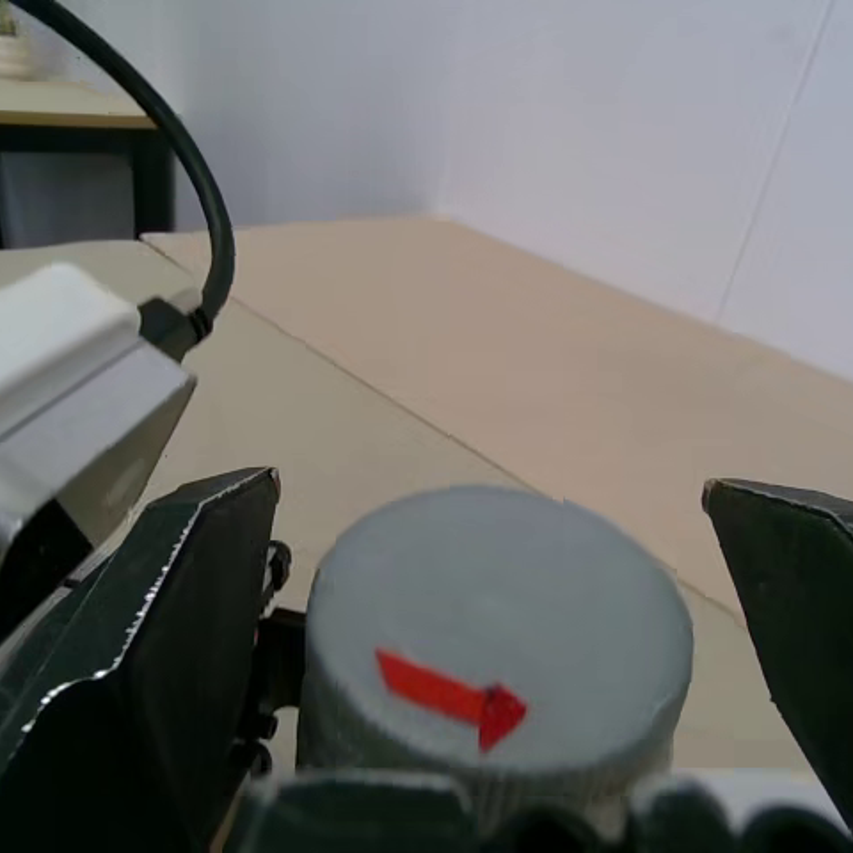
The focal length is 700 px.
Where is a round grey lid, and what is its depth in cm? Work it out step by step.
Location: (491, 587)
Opposite edges: (308, 625), (689, 654)
Size in the image = √((689 − 308)² + (654 − 625)²) = 382 px
Real size ≈ 4.5 cm
Distance = focal length × real size ÷ size in the image = 700 × 4.5 ÷ 382 = 8.2 cm
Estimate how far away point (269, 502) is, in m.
0.104
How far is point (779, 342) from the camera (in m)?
0.660
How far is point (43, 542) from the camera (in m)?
0.088
